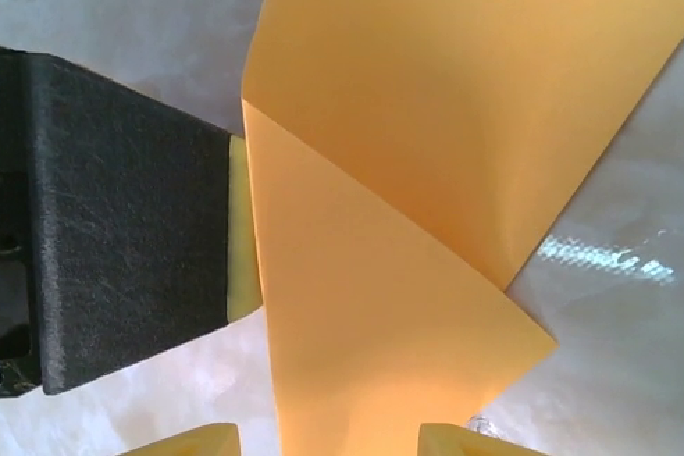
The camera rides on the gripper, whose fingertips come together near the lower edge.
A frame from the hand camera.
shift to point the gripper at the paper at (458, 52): right by 3.0 cm, up by 5.7 cm
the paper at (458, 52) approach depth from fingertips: 6.6 cm
